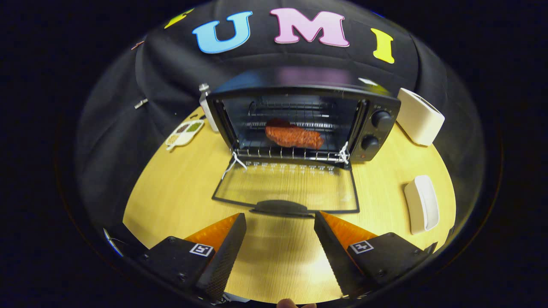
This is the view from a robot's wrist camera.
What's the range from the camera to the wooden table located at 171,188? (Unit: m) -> 0.311
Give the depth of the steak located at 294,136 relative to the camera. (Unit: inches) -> 9.3
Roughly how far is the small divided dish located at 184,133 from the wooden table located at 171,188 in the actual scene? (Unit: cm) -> 26.2
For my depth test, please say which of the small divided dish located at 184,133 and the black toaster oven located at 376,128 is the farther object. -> small divided dish
